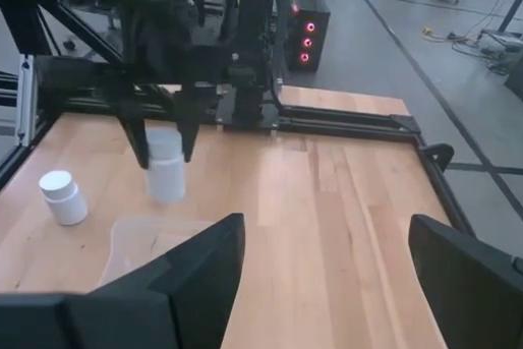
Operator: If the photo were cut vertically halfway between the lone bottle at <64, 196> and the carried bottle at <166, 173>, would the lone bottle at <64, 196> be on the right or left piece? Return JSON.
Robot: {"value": "left"}
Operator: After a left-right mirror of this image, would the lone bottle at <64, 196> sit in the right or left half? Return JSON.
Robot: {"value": "right"}
